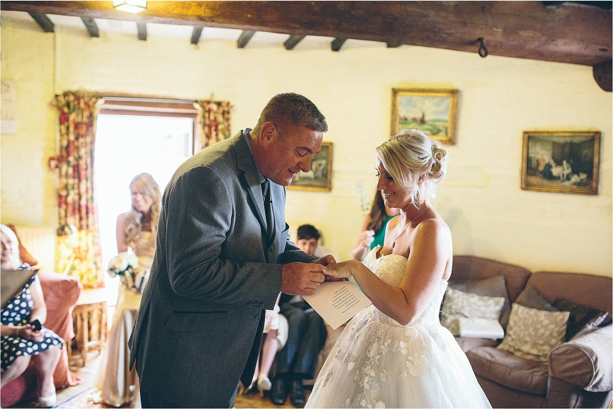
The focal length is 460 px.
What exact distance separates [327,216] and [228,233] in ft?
11.9

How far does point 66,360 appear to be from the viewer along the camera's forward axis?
12.4ft

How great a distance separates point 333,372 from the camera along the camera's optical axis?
2058 millimetres

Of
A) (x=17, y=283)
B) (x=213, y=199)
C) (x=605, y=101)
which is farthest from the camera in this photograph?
(x=605, y=101)

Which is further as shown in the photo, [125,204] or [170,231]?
[125,204]

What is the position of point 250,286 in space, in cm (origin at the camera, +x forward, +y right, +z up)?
(158, -19, -29)

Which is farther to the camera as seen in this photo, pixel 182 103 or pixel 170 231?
pixel 182 103

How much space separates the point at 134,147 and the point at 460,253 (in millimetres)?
3844

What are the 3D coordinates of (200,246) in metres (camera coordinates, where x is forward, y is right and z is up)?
(1.50, -0.35, -0.14)

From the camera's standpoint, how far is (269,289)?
1.61 meters

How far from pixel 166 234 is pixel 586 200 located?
434cm

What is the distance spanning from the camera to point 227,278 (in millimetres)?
1539

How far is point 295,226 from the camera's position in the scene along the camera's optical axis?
5.10 metres

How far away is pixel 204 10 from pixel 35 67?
2646 millimetres

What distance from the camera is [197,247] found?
150 cm

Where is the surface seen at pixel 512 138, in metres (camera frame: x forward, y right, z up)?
(4.73, 2.14, 0.68)

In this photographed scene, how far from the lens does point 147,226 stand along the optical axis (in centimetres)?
382

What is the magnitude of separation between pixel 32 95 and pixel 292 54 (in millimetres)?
2854

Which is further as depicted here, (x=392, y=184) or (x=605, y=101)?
(x=605, y=101)

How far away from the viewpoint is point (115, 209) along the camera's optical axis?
5242 mm

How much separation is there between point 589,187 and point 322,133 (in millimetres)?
3800

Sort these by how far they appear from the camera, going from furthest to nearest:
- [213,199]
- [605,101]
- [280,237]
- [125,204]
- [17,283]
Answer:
[125,204]
[605,101]
[17,283]
[280,237]
[213,199]

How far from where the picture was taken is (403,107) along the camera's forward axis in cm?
498
